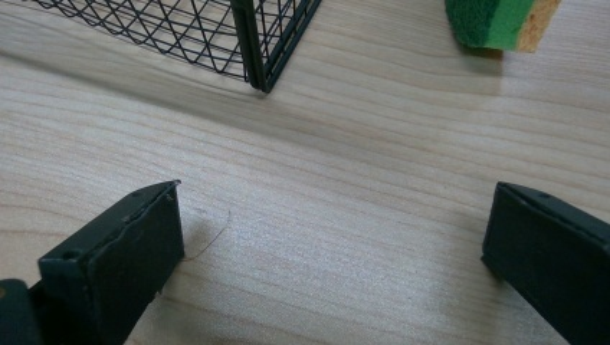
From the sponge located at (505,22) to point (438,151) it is 53 mm.
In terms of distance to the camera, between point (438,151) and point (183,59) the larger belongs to point (183,59).
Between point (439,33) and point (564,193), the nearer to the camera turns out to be point (564,193).
